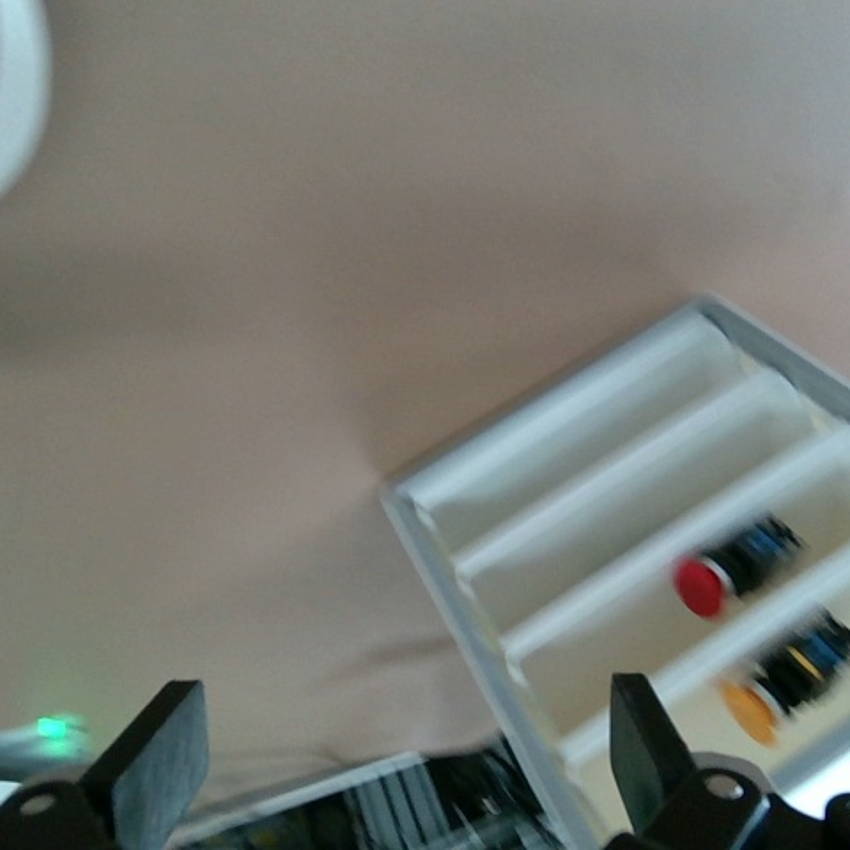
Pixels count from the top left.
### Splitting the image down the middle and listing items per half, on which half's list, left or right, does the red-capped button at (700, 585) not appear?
Left.

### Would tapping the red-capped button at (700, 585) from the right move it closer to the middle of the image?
Yes.

